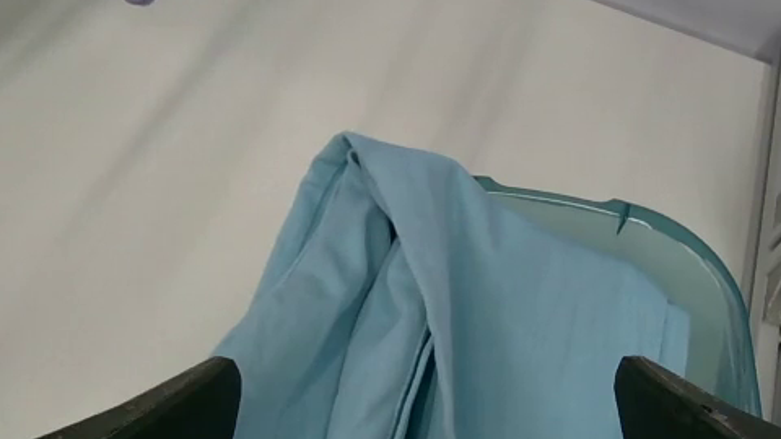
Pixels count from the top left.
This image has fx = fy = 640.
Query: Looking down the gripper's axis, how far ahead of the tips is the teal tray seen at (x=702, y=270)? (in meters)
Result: 0.187m
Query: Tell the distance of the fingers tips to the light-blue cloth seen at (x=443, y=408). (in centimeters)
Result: 14.6cm
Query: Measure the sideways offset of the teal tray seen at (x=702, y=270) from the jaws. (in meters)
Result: 0.171m to the right
